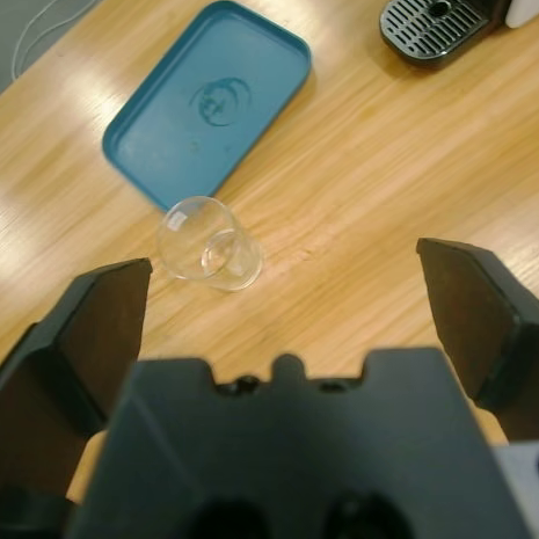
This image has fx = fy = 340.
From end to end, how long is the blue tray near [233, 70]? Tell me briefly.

Probably 23.9cm.

